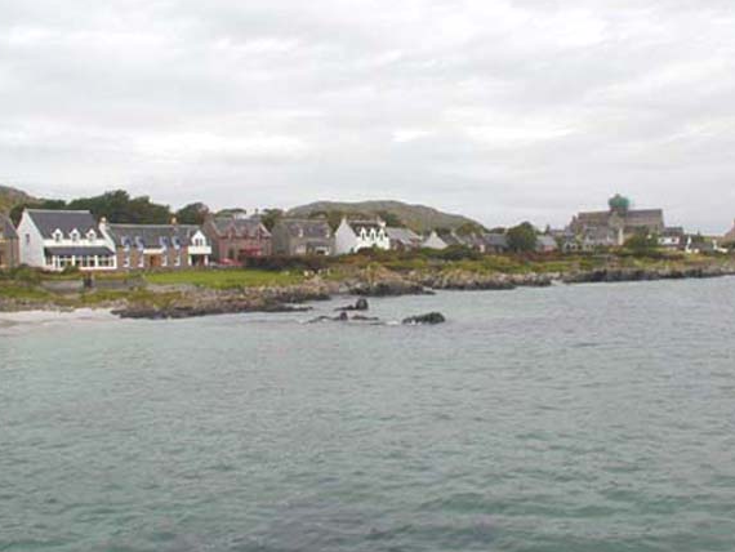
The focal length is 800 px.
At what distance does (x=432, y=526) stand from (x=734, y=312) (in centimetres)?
4742

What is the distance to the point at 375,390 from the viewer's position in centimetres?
2704

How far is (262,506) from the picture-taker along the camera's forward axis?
14.9 m

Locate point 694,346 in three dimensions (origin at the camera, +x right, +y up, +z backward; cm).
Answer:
(1536, -330, -3714)

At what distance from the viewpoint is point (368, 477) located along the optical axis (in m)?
16.6

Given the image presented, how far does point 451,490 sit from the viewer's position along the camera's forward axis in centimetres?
1561

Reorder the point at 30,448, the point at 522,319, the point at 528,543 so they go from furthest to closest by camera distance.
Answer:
1. the point at 522,319
2. the point at 30,448
3. the point at 528,543

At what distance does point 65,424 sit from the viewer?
21920 millimetres

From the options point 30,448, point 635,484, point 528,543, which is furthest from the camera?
point 30,448

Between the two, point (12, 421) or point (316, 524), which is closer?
point (316, 524)

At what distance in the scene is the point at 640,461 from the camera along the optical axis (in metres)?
17.3

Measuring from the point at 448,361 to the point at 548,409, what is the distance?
10730 mm

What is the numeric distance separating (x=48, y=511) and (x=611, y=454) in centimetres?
1183

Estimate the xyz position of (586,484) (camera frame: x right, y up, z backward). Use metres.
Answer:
(4.35, -4.14, -15.72)

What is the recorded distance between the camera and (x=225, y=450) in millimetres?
19026

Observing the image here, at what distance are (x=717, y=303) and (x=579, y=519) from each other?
180 ft

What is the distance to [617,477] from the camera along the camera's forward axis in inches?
636

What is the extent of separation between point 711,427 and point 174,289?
54677 millimetres

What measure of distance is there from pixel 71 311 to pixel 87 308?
1778 millimetres

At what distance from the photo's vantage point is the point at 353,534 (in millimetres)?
13456

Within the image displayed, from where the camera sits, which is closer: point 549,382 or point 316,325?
point 549,382

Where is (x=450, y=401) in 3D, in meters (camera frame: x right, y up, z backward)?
(2.58, -3.90, -24.62)

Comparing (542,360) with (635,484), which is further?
(542,360)
